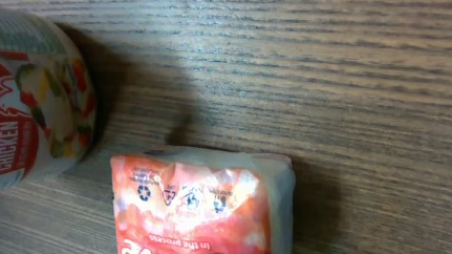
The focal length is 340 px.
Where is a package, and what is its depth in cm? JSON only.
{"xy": [12, 101], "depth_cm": 10.4}
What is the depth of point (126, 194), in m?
0.104
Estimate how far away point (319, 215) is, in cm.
10.8
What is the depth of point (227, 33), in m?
0.110
